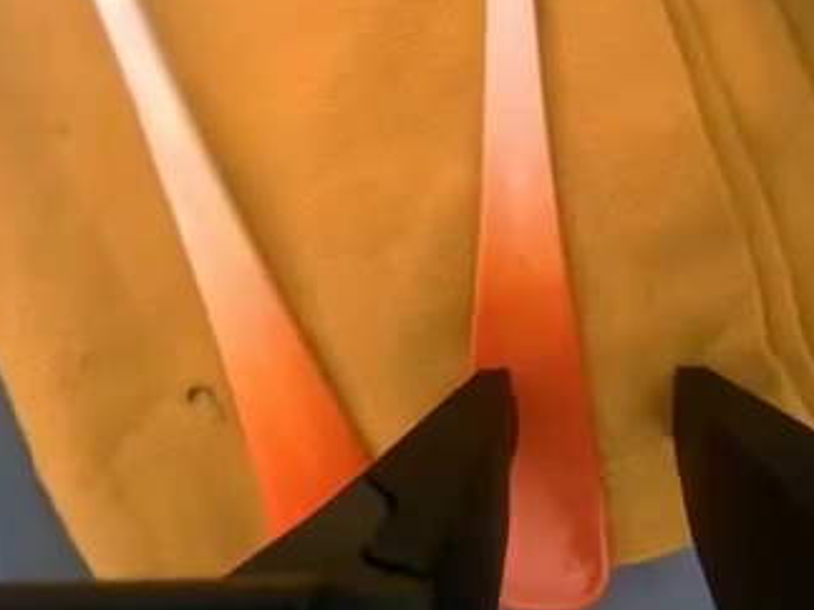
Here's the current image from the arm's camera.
Query: Move the end effector until it points at the utensil handle @ (517, 245) — how far in each direction, sideways and vertical?
Result: 0.8 centimeters left, 1.7 centimeters up.
Query: does the gripper's pointing line pass within 2 centimeters of the orange napkin @ (323, 92)
True or false?
Result: False.
Query: How far forward, along the gripper's axis, is the utensil handle @ (517, 245) from the tips of the jaws?
Result: 1.3 centimeters.
